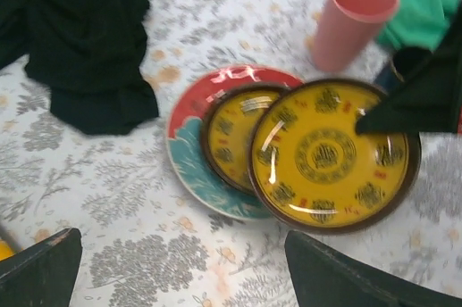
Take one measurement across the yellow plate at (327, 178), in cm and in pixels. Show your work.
Actual size ≈ 14.6 cm
Edge pixels: (283, 97), (380, 219)
Size in pixels = sqrt((380 - 283)^2 + (219 - 97)^2) = 156 px
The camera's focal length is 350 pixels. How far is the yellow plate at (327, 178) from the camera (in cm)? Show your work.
Depth = focal length * actual size / size in pixels = 350 * 14.6 / 156 = 32.8 cm
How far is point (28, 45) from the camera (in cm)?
48.4
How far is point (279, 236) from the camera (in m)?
0.402
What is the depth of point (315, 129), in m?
0.344
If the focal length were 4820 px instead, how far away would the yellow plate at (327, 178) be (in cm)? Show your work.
Depth = focal length * actual size / size in pixels = 4820 * 14.6 / 156 = 451.1 cm
